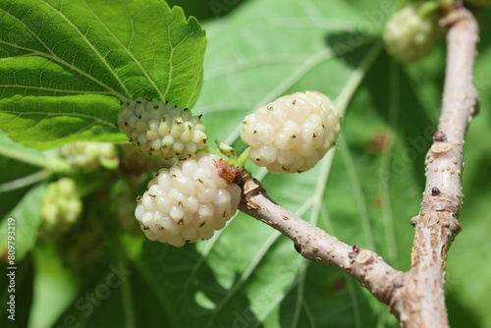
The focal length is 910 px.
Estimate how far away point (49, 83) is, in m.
0.175
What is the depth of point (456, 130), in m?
0.194
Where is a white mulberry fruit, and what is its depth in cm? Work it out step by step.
Pixel: (188, 201)
Edges: (141, 227), (229, 181)
Apparent span = √((229 − 141)² + (227 − 181)²) = 99 px
Physical span ≈ 1.8 cm
Distance = focal length × physical span / apparent span = 910 × 1.8 / 99 = 16.5 cm
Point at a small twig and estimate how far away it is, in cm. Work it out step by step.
Pixel: (319, 243)
Edges: (239, 184), (398, 286)
Apparent span = √((398 − 239)² + (286 − 184)²) = 189 px
Physical span ≈ 3.4 cm
Distance = focal length × physical span / apparent span = 910 × 3.4 / 189 = 16.4 cm
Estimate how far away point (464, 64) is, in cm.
21.7
